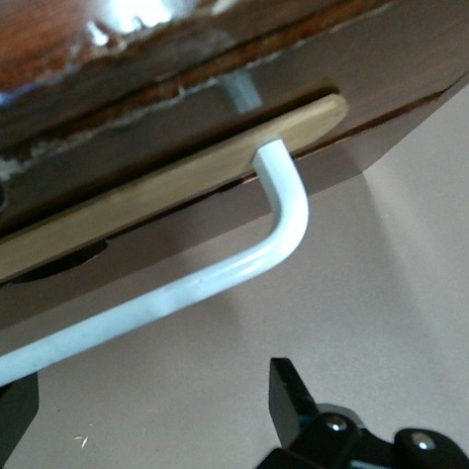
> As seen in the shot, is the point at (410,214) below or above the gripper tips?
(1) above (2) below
1
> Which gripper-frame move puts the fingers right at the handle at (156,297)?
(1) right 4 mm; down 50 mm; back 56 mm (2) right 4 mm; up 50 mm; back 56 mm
2
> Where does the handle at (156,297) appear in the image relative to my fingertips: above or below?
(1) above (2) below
1
